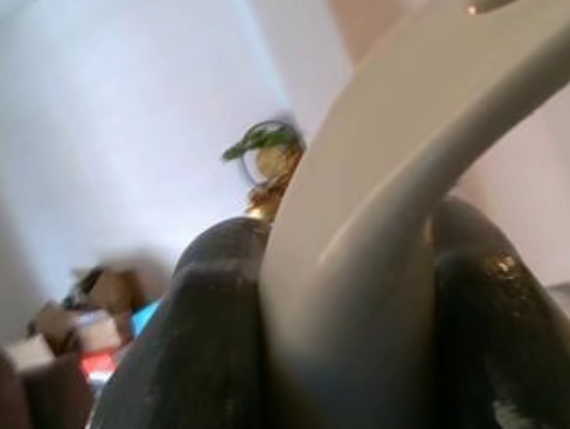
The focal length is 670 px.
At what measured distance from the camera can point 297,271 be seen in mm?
69

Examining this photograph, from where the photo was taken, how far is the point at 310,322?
0.067m

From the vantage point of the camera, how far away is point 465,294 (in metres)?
0.065

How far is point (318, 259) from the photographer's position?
6.5cm

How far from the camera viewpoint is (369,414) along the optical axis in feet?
0.220
